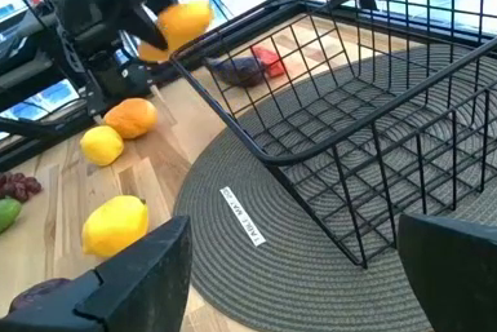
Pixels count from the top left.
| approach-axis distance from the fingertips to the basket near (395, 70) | 40.4 cm |
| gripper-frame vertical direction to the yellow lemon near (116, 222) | down |
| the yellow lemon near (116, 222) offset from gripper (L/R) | 14.3 cm to the left |
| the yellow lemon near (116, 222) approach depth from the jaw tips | 24.6 cm |
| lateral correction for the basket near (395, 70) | right |
